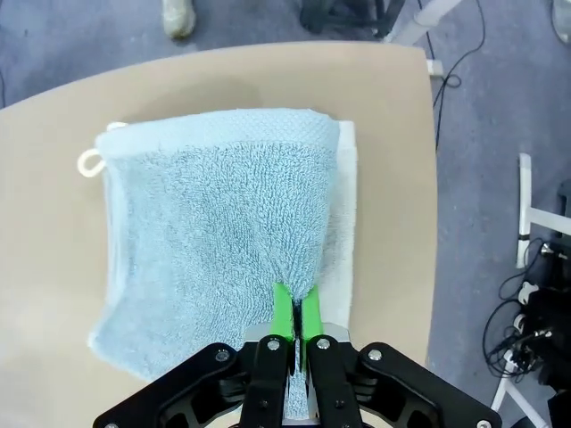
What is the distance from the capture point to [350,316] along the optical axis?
26.2 centimetres

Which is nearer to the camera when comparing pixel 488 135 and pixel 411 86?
pixel 411 86

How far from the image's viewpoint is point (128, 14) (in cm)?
99.2

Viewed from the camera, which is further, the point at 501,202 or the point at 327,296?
the point at 501,202

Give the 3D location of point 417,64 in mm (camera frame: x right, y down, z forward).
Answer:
(107, -128, 229)

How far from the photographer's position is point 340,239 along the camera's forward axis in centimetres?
22.6

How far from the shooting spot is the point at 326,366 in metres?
0.093

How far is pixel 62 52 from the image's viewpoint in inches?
39.64

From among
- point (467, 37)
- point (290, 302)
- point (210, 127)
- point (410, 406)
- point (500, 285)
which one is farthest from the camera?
point (500, 285)

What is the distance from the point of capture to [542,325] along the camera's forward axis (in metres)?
0.995

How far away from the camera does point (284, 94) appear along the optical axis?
0.233m

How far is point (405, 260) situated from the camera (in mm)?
255

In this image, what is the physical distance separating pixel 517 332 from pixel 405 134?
1519 millimetres

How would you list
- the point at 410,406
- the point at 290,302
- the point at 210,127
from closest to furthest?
the point at 410,406 < the point at 290,302 < the point at 210,127

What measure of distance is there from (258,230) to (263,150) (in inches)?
1.41

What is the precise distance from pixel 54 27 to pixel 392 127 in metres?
1.567

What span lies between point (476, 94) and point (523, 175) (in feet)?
1.273

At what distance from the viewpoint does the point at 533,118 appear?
3.499 feet

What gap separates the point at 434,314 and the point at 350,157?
1245 millimetres

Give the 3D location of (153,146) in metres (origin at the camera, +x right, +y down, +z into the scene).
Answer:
(-0.079, -0.044, 0.178)

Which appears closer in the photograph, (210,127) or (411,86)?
(210,127)

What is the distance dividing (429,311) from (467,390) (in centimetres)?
153.3

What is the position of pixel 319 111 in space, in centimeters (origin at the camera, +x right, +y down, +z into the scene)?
(2.5, -8.3, 23.5)
